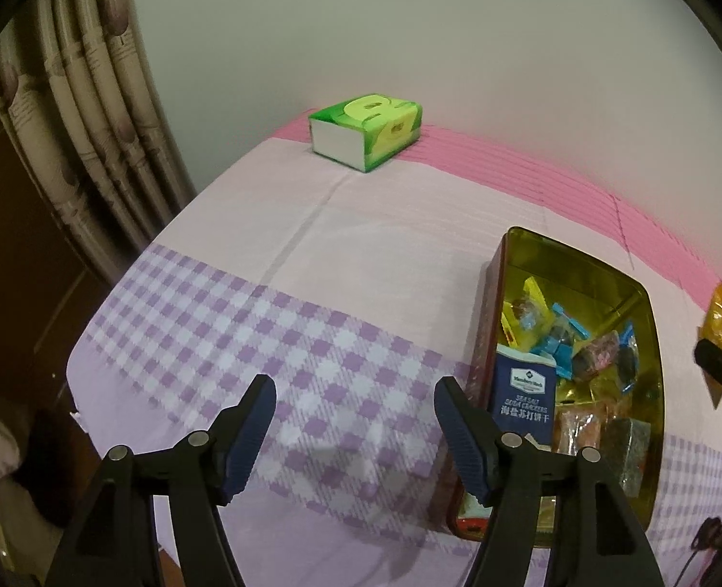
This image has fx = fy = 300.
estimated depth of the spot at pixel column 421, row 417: 18.3cm
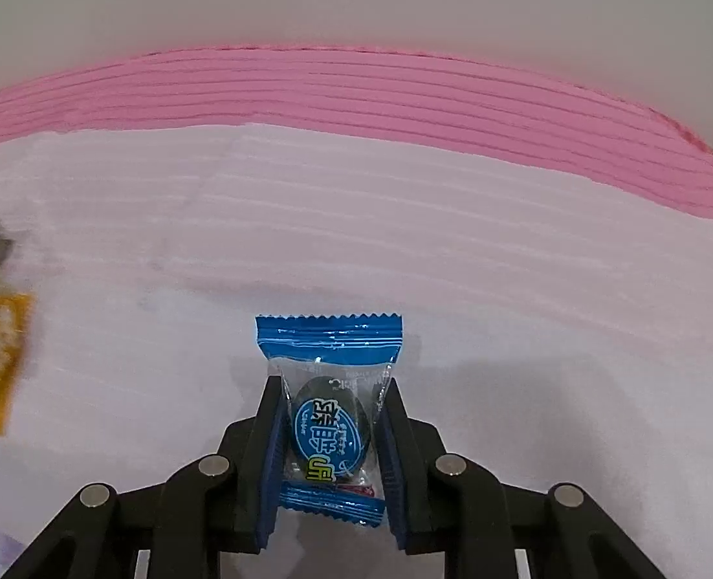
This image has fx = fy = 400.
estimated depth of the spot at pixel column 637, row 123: 27.3cm
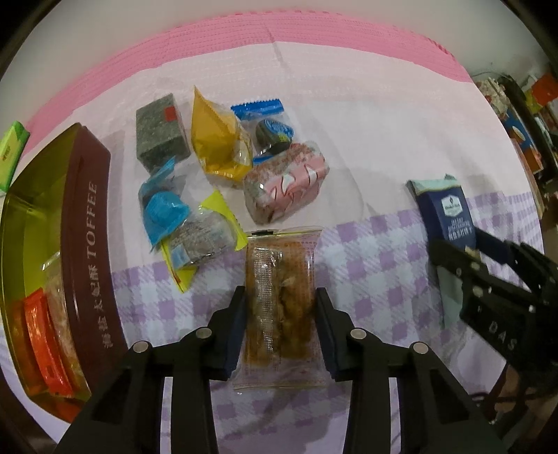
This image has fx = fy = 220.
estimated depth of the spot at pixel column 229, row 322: 8.4cm
